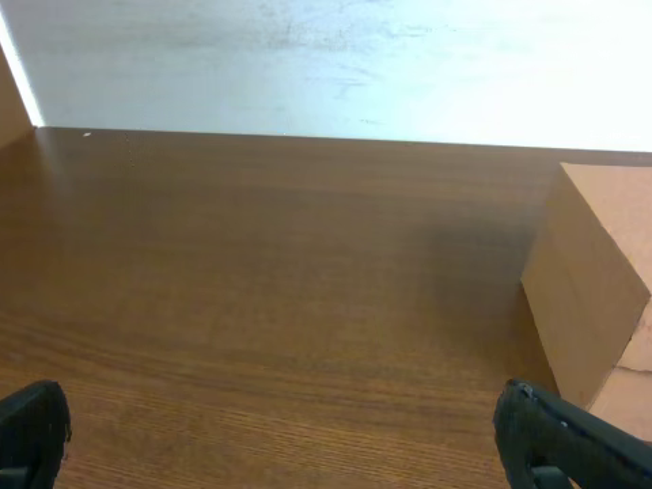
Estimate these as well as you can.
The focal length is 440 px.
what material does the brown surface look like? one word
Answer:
Wood
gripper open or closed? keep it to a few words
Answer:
Open, fingers wide apart
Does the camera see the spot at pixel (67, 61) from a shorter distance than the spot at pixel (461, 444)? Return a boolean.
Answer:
false
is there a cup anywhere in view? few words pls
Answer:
No, no cup in view
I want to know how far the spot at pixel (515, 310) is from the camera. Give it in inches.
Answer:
13.2
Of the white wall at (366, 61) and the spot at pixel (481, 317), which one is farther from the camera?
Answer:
white wall at (366, 61)
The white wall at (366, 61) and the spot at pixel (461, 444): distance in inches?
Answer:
17.6
